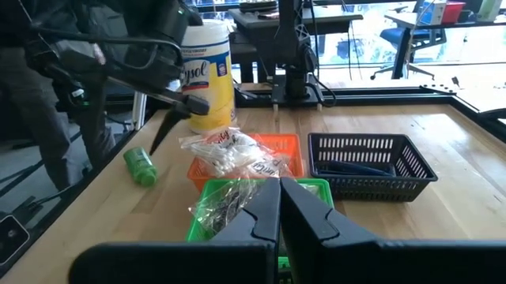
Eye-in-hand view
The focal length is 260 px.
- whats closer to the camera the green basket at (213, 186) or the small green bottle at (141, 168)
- The green basket.
